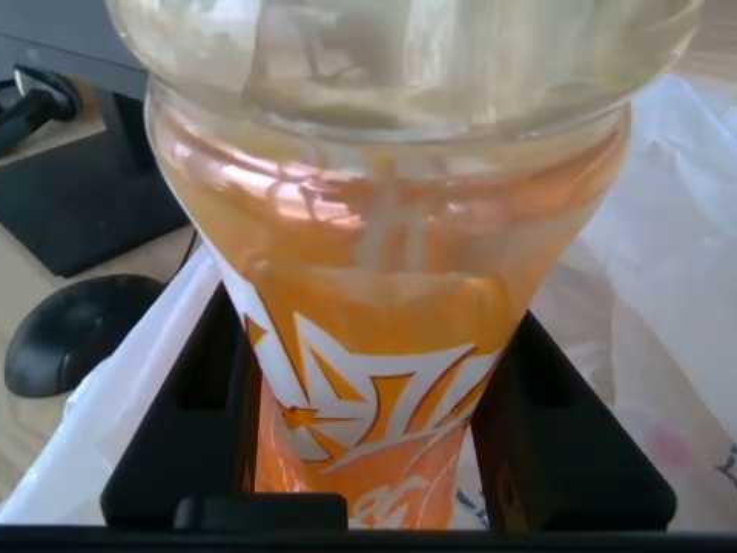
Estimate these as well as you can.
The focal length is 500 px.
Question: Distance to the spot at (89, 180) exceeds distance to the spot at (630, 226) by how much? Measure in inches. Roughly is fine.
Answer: approx. 9 inches

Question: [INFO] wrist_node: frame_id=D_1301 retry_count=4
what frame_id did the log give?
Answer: D_1301

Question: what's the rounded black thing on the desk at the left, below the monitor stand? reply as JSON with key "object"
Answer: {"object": "computer mouse"}

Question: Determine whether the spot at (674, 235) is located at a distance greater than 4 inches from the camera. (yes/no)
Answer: yes

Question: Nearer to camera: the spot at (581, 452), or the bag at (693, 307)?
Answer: the spot at (581, 452)

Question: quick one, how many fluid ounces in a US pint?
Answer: 16 US fluid ounces

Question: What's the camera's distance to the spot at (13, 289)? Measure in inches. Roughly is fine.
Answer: approx. 12 inches

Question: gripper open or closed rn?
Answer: It's partly open, with a finger on each side of the bottle.

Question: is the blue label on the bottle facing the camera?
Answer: The label facing the camera is orange with white graphics, not blue.

